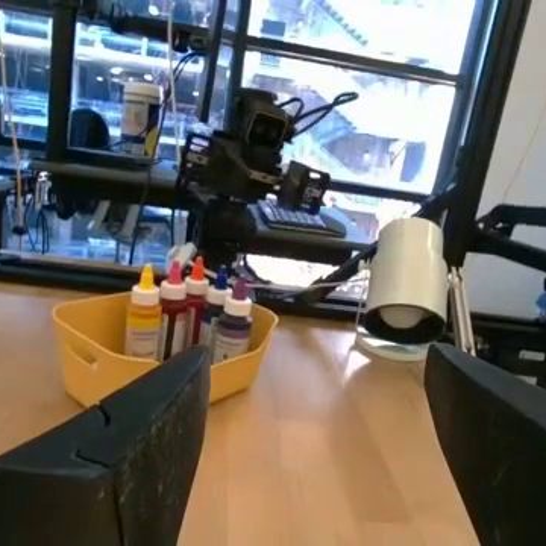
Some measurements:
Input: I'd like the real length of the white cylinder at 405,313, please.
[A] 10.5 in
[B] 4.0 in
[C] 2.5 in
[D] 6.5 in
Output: D
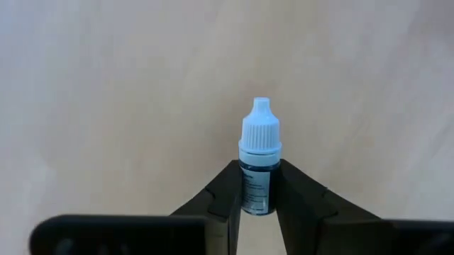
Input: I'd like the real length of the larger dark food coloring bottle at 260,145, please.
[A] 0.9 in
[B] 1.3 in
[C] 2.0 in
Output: C
